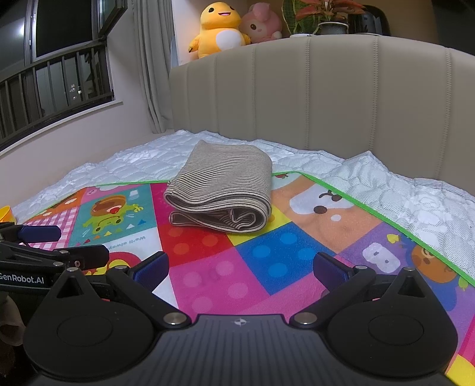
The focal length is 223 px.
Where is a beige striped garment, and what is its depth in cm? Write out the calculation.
Pixel: (221, 193)
Endpoints: (169, 181), (270, 192)
Apparent span = √((270 - 169)² + (192 - 181)²) = 102 px
Physical span ≈ 14.8 cm
Distance from the camera = focal length · physical span / apparent span = 223 · 14.8 / 102 = 32.4 cm
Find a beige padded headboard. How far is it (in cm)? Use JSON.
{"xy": [326, 88], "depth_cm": 47.4}
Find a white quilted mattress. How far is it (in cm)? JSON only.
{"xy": [385, 190], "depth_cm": 35.4}
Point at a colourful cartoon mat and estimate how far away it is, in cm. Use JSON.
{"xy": [267, 252], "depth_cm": 27.8}
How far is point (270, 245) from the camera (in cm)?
28.7
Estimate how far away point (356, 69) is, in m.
0.398
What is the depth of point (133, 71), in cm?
144.6
